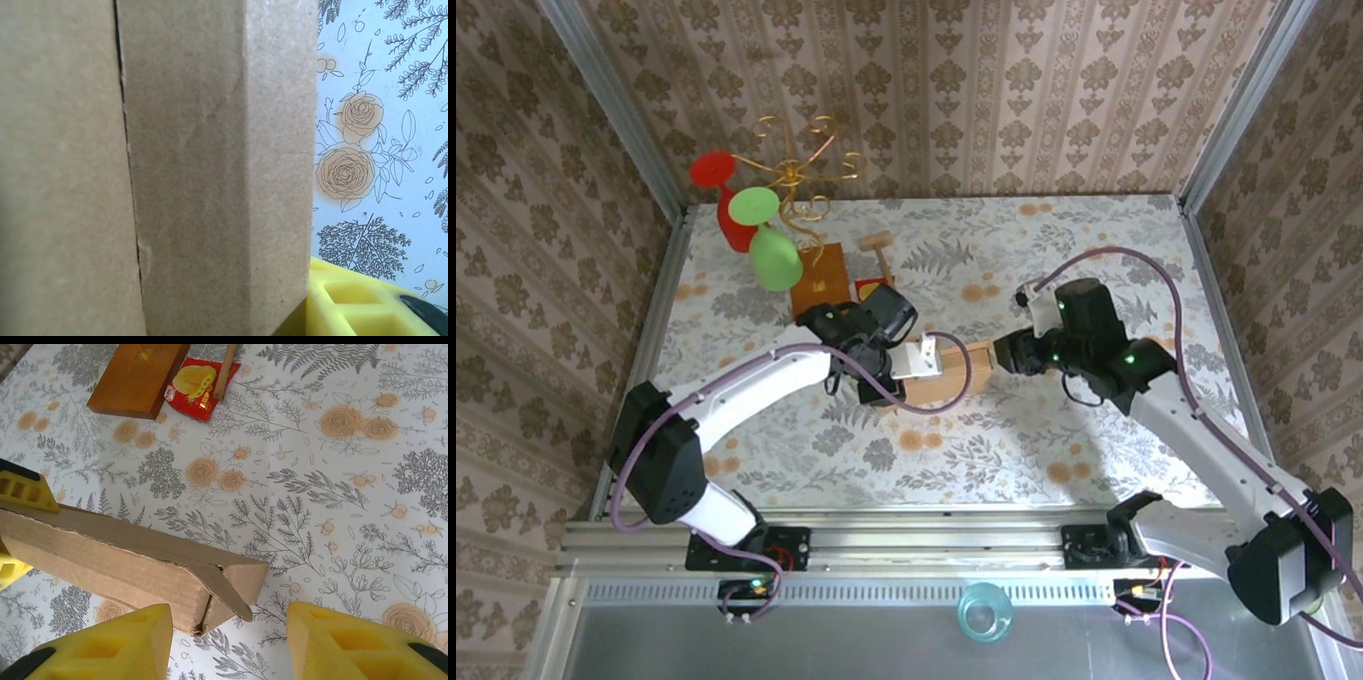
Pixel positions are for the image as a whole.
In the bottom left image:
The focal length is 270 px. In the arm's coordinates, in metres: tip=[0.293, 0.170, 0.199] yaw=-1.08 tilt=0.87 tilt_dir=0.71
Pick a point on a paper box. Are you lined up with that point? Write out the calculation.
Paper box: pixel (126, 557)
Going straight down, the gripper lands at: (276, 622)
Error right in the picture: about -0.063 m
Error up in the picture: about 0.030 m
Picture right, in the arm's axes = (cos(yaw), sin(yaw)) = (cos(-1.08), sin(-1.08)) = (0.471, -0.882)
Picture up, in the arm's axes = (-sin(yaw), cos(yaw)) = (0.882, 0.471)
Move = error right * picture right + error up * picture up = -0.063 * (0.471, -0.882) + 0.030 * (0.882, 0.471) = (-0.003, 0.070) m
Goal = tip + move = (0.293, 0.170) + (-0.003, 0.070) = (0.290, 0.240) m
Distance to move = sqrt((-0.003)^2 + 0.070^2) = 0.070 m
Lined up (within 0.02 m)? 0.070 >= 0.02, so no
